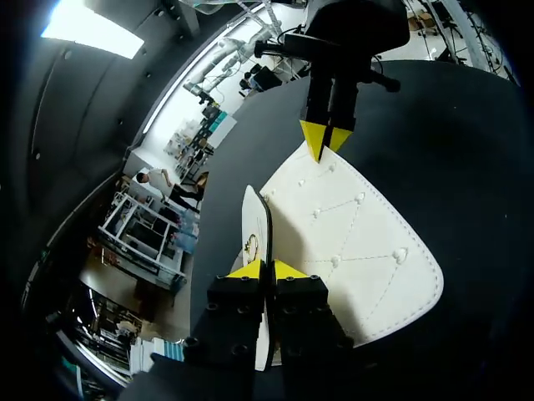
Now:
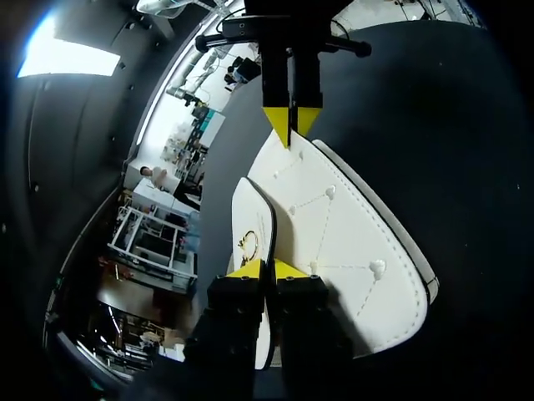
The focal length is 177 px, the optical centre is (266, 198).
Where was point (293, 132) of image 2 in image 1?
[325, 147]
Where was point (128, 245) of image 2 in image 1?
[118, 231]
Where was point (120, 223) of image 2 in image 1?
[114, 208]
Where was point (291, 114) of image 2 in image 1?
[326, 131]
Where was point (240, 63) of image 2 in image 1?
[258, 71]
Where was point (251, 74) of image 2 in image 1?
[267, 84]
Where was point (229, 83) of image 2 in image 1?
[243, 88]
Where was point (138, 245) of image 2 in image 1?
[129, 233]
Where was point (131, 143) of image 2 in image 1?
[138, 130]
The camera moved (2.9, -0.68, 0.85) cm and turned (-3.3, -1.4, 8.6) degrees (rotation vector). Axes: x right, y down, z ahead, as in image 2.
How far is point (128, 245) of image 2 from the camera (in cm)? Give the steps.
In image 1: (118, 231)
Lens distortion: too large to triangulate
Estimated depth ≈ 256.7 cm
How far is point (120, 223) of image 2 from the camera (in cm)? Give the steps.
In image 1: (114, 208)
Lens distortion: too large to triangulate
Estimated depth ≈ 285.1 cm
